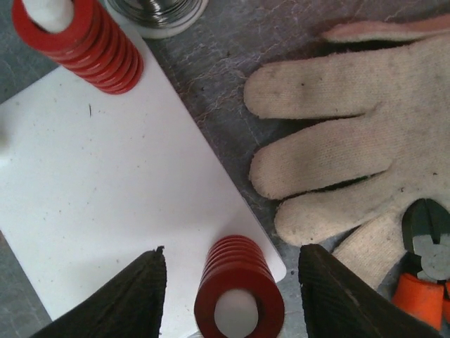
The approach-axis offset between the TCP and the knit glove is 57 millimeters.
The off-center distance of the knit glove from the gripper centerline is 74 millimeters to the right.
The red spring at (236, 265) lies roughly 7 millimeters from the fingertips.
